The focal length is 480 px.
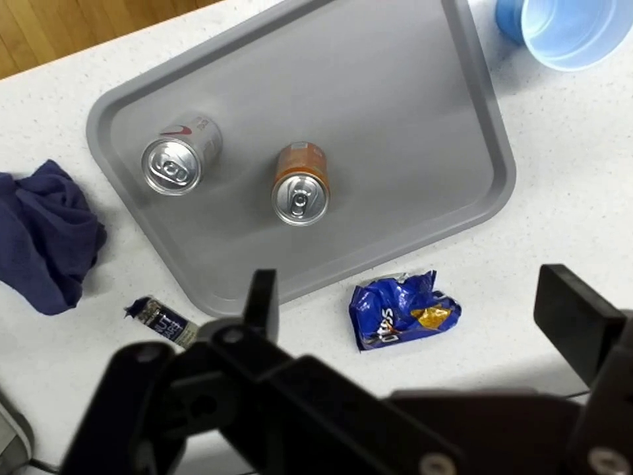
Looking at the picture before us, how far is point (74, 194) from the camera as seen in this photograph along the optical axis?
0.516m

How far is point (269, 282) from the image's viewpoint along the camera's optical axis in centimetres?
15.0

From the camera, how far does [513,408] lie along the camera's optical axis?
0.296ft

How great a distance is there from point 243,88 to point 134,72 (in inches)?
4.46

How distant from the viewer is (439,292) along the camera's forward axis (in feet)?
1.911

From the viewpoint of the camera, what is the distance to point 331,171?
0.546 m

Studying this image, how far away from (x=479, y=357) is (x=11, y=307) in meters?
0.622

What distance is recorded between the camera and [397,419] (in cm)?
7.8

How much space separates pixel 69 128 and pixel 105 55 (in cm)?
9.1

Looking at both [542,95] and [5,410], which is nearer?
[542,95]

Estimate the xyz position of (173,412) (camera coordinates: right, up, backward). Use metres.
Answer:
(-0.031, -0.038, -0.104)

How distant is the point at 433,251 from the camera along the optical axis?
595 mm

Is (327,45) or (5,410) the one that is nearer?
(327,45)

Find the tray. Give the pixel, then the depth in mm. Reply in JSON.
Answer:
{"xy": [404, 99], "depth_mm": 513}

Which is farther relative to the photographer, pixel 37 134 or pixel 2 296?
pixel 2 296

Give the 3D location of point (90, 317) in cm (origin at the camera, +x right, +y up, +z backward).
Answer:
(-29.4, -10.4, -62.8)

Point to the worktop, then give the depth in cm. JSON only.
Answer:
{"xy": [576, 218], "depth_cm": 57.8}

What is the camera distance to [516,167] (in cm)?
55.0

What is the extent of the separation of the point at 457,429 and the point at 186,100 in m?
0.489
